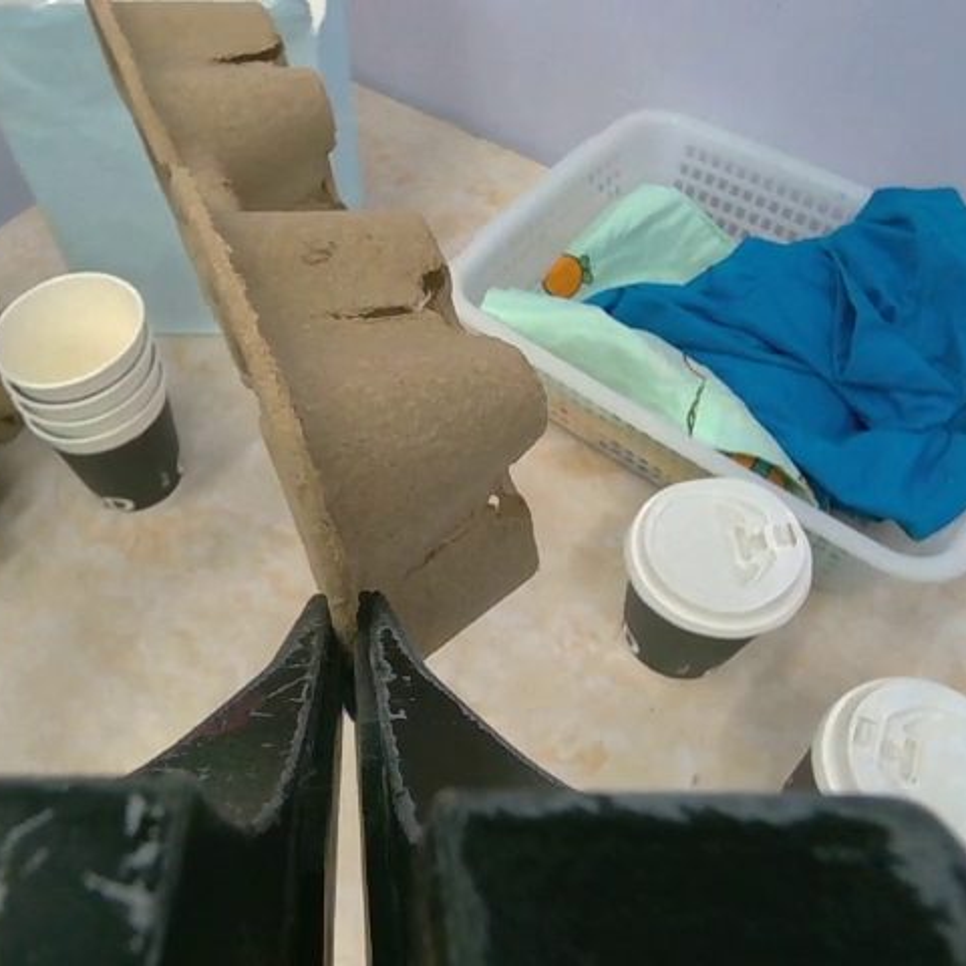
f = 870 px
**Question:** Determine whether the cup at column 715, row 544 is narrower than 1.5 inches.
**Answer:** No

**Question:** which one is more distant the cup at column 715, row 544 or the basket
**Answer:** The basket

